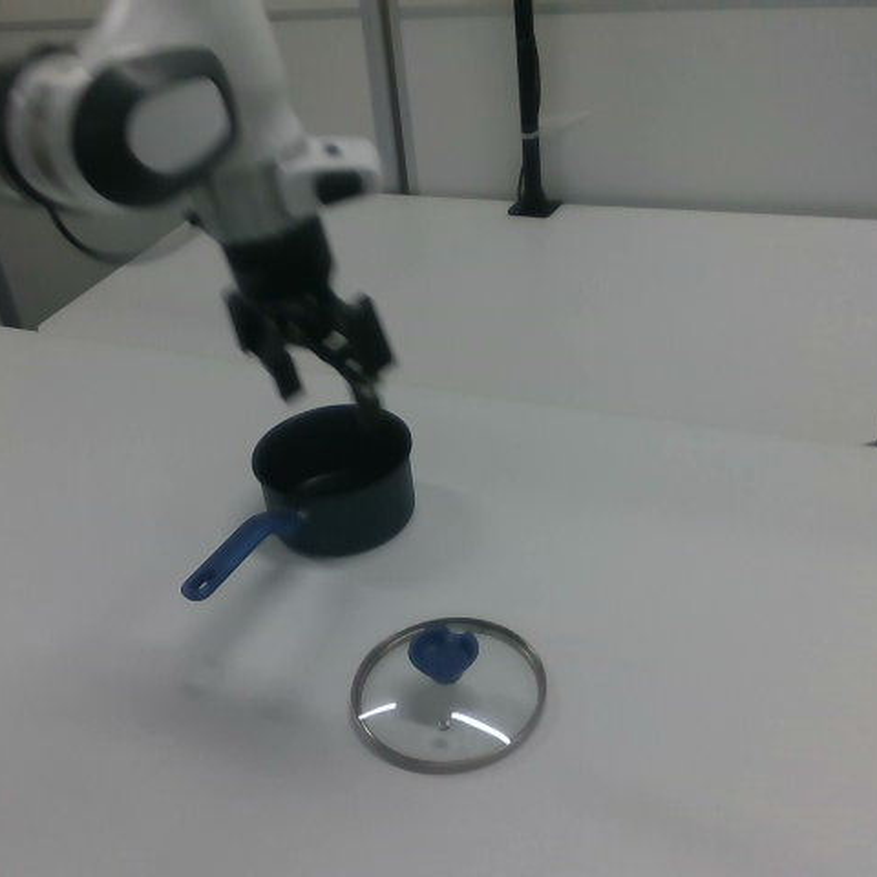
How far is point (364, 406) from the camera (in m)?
0.83
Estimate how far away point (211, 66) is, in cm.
67.0
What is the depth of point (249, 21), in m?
0.69
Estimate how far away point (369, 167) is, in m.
0.74
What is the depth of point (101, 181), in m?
0.65
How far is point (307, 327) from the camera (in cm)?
80.7
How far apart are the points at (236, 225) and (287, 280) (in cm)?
5.4
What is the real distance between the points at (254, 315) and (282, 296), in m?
0.10
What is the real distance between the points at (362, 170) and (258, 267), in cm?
9.8
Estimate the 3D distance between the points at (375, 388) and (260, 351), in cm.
10.9
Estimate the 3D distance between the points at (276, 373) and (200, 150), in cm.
24.9
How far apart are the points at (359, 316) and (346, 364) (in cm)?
4.4
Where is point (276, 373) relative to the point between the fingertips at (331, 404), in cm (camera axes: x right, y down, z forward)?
-4.4, -2.5, 1.0
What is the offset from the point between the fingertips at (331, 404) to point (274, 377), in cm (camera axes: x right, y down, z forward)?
-4.6, -2.2, 1.1
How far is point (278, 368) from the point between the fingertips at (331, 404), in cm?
5.3
